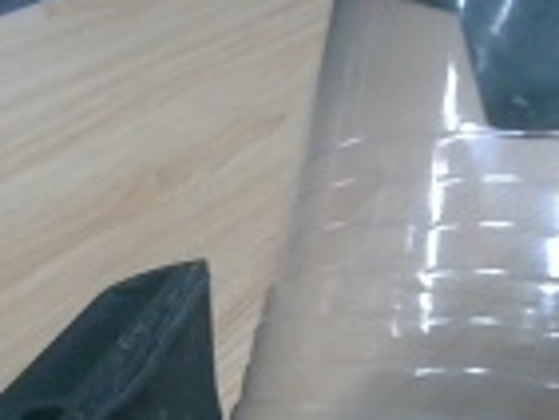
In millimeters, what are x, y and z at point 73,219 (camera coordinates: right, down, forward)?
(-68, 4, 306)

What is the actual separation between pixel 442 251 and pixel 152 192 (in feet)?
0.796

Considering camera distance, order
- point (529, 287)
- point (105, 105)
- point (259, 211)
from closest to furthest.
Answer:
point (529, 287)
point (259, 211)
point (105, 105)

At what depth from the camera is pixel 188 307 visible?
0.095m

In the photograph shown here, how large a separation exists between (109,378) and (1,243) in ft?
0.757

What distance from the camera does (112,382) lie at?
0.079 meters

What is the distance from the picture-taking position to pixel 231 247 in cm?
28.3

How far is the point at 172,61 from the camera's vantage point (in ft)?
1.336

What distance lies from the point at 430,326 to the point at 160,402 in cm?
2.8

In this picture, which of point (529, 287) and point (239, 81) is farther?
point (239, 81)

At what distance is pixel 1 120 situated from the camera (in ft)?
1.224

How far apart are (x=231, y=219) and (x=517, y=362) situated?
0.740 ft

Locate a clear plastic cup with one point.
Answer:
(529,418)

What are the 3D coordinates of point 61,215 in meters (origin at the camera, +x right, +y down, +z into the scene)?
(-0.073, 0.003, 0.308)

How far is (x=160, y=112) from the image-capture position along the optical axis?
366 mm

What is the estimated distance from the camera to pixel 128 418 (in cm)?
7.9

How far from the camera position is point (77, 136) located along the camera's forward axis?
0.355m
